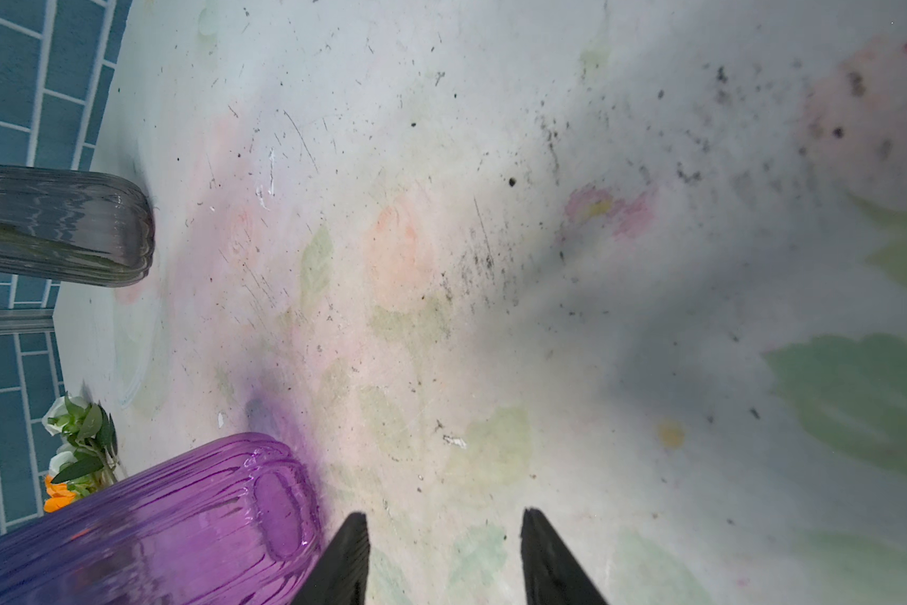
the dark vase located at (x=40, y=222) offset from fingertips - 350 mm left, 19 mm up and 253 mm forward
